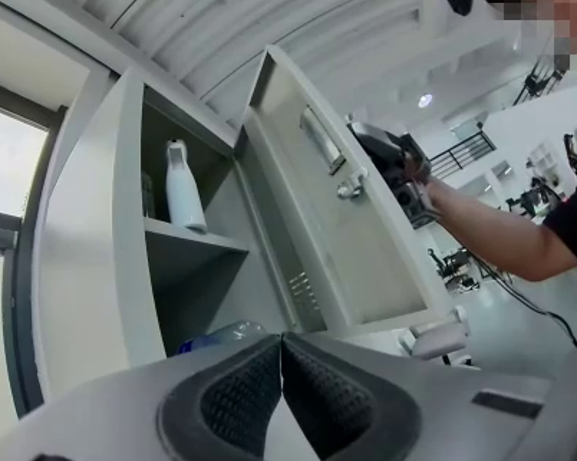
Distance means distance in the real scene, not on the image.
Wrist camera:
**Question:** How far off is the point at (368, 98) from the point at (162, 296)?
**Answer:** About 74.6 inches.

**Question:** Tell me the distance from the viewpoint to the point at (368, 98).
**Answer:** About 61.0 inches.

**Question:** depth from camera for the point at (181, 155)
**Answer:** About 14.2 inches.

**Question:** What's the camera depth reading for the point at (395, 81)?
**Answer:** About 57.3 inches.

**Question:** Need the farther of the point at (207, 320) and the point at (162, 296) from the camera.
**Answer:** The point at (162, 296).

